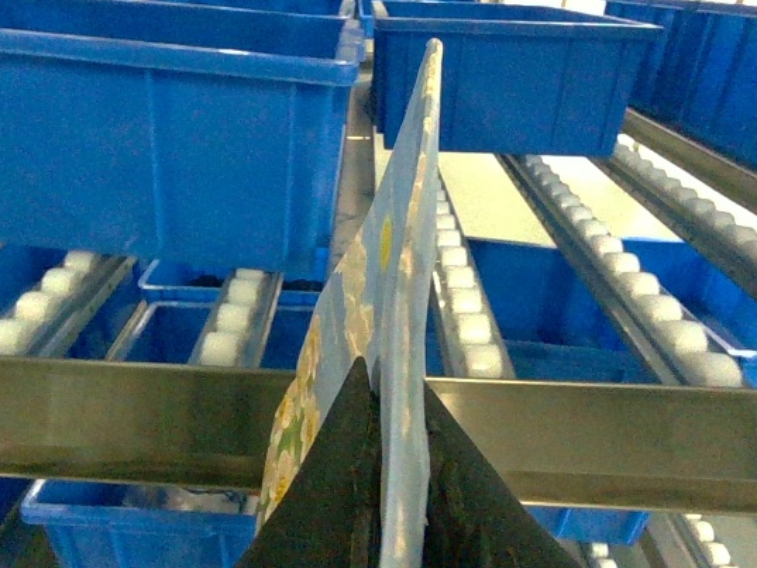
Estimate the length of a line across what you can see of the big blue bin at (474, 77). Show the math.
Physical span ≈ 33.3 cm
Endpoints: (374, 73), (631, 84)
Span in pixels = √((631 − 374)² + (84 − 73)²) = 257 px
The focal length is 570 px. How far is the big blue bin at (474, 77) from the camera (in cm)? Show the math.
Depth = focal length × physical span ÷ span in pixels = 570 × 33.3 ÷ 257 = 73.9 cm
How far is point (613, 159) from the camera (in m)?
0.813
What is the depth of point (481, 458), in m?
0.074
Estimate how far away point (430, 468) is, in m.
0.073
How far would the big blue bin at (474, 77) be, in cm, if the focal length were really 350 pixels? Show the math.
Depth = focal length × physical span ÷ span in pixels = 350 × 33.3 ÷ 257 = 45.4 cm
